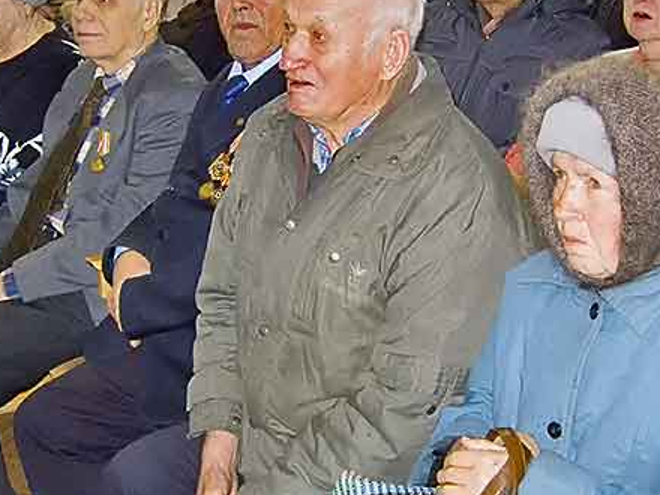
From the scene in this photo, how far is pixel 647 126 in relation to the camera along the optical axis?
168 cm

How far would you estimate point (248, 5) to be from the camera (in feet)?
9.42

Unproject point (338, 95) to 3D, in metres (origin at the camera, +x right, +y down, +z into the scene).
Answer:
(0.01, -0.25, 2.26)

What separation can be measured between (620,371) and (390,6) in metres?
0.83

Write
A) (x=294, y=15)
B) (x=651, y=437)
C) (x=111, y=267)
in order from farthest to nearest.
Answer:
(x=111, y=267)
(x=294, y=15)
(x=651, y=437)

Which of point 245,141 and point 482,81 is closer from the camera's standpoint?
point 245,141

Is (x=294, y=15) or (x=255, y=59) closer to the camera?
(x=294, y=15)

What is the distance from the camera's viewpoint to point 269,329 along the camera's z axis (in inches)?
88.2

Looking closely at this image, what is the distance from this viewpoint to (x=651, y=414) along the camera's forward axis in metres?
1.67

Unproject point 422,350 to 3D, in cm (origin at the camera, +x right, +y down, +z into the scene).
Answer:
(14, 16, 209)

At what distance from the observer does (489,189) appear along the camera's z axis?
2151mm

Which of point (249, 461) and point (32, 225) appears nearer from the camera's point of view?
point (249, 461)

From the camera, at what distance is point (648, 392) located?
1.67m

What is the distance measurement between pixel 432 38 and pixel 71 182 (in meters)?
1.25

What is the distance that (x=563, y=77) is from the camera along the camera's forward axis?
1781 millimetres

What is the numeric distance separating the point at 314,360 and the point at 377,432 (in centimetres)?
16

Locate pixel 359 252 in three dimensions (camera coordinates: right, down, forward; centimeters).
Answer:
(5, 1, 214)

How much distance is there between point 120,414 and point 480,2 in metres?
1.70

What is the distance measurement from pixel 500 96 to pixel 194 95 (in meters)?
0.95

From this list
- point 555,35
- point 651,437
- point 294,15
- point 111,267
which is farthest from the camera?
point 555,35

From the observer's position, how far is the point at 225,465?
233cm

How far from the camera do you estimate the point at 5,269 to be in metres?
3.19

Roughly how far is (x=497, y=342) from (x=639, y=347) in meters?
0.27
